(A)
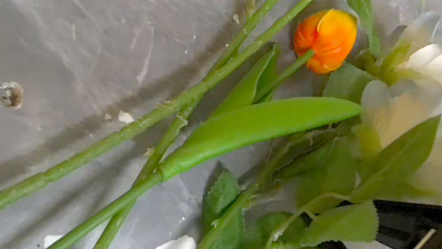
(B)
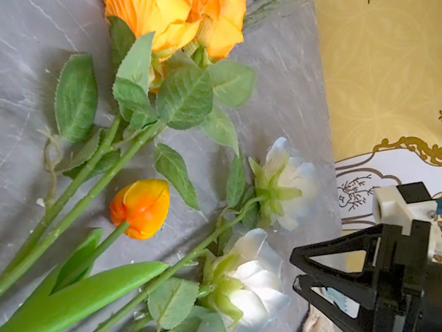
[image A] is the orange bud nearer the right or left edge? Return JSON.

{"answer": "right"}

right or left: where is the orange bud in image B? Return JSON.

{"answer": "left"}

